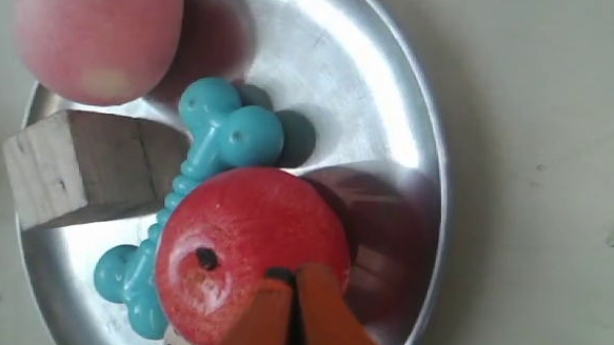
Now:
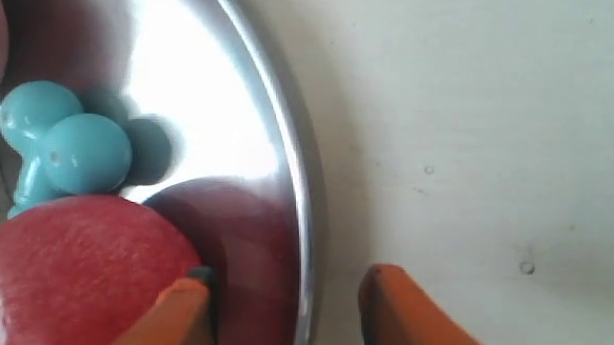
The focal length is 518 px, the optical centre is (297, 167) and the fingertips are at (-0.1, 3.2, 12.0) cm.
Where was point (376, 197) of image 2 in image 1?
[497, 189]
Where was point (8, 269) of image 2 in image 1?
[240, 210]
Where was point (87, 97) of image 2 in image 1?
[241, 92]
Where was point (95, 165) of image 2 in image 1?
[261, 146]
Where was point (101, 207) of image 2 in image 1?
[285, 175]
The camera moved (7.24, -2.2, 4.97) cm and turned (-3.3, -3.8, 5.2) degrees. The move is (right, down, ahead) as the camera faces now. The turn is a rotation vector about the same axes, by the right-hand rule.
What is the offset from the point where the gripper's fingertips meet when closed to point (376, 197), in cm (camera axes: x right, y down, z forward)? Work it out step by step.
In image 1: (497, 189)
Lens distortion: small
Corrected for the turn = (497, 189) rotated by (3.3, 3.8, -5.2) degrees = (537, 139)
Disparity in x = 537 - 376 = 161 px
Pixels from centre = 537 - 297 = 240 px
Depth = (focal length · move right - pixels from centre · move ahead) / disparity = (518 · 7.24 - 240 · 4.97) / 161 = (3750.32 - 1192.8) / 161 = 2557.52 / 161 = 15.9 cm
Right of the camera = (x - centre x) · depth / focal length = (376 - 297) · 15.9 / 518 = 2.4 cm
Down from the camera = (y - centre y) · depth / focal length = (197 - 167) · 15.9 / 518 = 0.9 cm
From the fingertips = (right, down, depth) - fingertips = (2.4, 0.9, 15.9) - (-0.1, 3.2, 12.0) = (2.5, -2.3, 3.9) cm
Would closing now pinch that exact spot? no
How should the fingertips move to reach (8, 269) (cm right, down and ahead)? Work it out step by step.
In image 1: (240, 210)
Lens distortion: small
Corrected for the turn = (240, 210) rotated by (3.3, 3.8, -5.2) degrees = (277, 183)
Disparity in x = 277 - 8 = 269 px
Pixels from centre = 277 - 297 = -20 px
Depth = (focal length · move right - pixels from centre · move ahead) / disparity = (518 · 7.24 - (-20) · 4.97) / 269 = (3750.32 - (-99.4)) / 269 = 3849.72 / 269 = 14.3 cm
Right of the camera = (x - centre x) · depth / focal length = (8 - 297) · 14.3 / 518 = -8.0 cm
Down from the camera = (y - centre y) · depth / focal length = (269 - 167) · 14.3 / 518 = 2.8 cm
From the fingertips = (right, down, depth) - fingertips = (-8.0, 2.8, 14.3) - (-0.1, 3.2, 12.0) = (-7.9, -0.4, 2.3) cm
Would closing now pinch that exact spot? no
